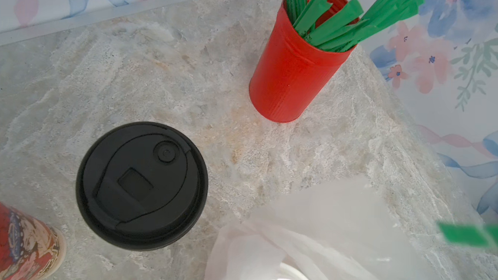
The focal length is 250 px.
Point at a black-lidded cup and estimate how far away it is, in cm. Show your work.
Position in the image: (142, 174)
Edges: (142, 122), (142, 250)
Apparent size = 250 − 122 = 128 px
Real size ≈ 8.3 cm
Depth = focal length × real size ÷ apparent size = 250 × 8.3 ÷ 128 = 16.2 cm
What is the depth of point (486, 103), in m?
0.448
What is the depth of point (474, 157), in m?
0.497
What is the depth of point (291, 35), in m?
0.292
